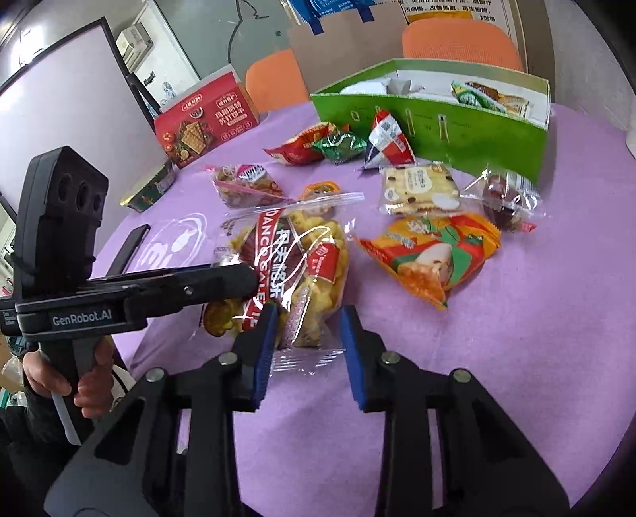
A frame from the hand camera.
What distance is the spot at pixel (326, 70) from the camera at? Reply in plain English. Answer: It's about 680 mm away.
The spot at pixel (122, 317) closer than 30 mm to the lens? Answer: Nope.
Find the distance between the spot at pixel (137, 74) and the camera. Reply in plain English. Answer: Roughly 1320 mm.
